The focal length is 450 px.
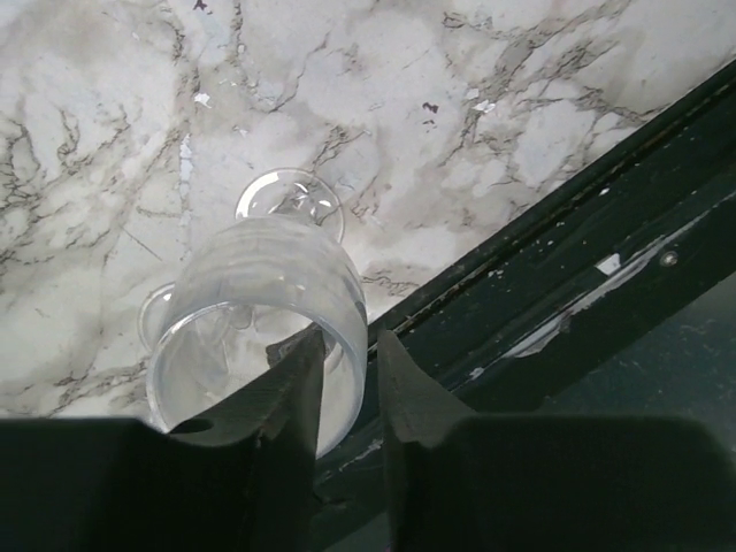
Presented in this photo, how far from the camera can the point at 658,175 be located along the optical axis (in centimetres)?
30.2

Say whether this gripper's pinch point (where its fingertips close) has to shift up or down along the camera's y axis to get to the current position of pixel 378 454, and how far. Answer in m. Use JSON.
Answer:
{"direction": "down", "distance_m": 0.120}

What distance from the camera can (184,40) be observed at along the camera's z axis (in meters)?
0.242

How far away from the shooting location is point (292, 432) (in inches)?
3.03

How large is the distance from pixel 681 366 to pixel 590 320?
0.100 metres

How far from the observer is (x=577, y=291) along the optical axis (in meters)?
0.327

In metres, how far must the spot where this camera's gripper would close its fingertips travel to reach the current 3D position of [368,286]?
0.160

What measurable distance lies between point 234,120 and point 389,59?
9.6 cm

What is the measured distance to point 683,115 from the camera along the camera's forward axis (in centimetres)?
28.9

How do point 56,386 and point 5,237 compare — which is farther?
point 56,386

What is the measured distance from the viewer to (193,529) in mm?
45

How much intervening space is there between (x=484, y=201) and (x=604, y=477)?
279 mm

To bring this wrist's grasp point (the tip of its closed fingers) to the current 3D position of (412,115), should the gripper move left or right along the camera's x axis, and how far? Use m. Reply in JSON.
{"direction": "right", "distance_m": 0.031}

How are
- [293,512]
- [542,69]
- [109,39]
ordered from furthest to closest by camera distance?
[542,69] → [109,39] → [293,512]

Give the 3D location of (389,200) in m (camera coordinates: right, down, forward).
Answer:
(0.011, -0.052, 0.288)

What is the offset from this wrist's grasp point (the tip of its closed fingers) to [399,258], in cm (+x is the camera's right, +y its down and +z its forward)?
(2.5, -3.5, 15.4)

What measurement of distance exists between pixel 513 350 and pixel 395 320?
0.312 feet

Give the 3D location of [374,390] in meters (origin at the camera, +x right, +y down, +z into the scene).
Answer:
(0.002, 0.082, 0.341)

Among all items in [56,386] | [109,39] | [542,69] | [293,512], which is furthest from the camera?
[56,386]

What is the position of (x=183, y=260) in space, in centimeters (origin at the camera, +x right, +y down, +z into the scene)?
(-12.1, -1.4, 28.8)

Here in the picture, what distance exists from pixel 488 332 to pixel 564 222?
94 millimetres

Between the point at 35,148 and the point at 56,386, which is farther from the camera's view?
the point at 56,386

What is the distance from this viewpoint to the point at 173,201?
273mm

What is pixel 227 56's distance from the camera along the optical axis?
24.7cm

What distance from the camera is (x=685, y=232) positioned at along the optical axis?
318 millimetres

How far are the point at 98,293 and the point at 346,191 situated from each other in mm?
174

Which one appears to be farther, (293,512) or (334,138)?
(334,138)
